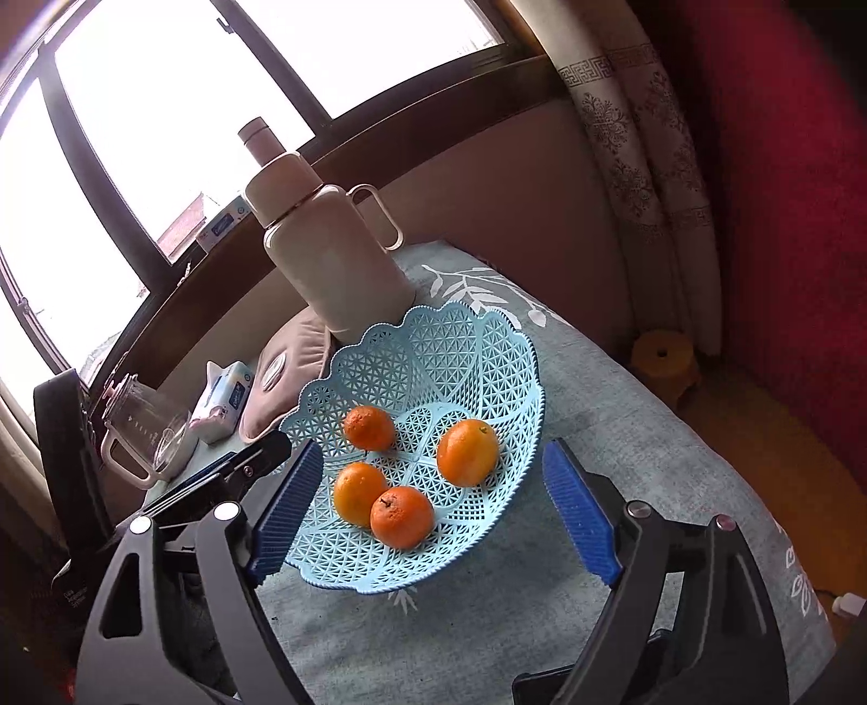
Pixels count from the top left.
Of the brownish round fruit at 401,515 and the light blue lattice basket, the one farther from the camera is the light blue lattice basket.
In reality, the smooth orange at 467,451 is 1.6 inches wide.
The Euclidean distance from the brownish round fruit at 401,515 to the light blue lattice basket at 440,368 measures 5.1 inches.
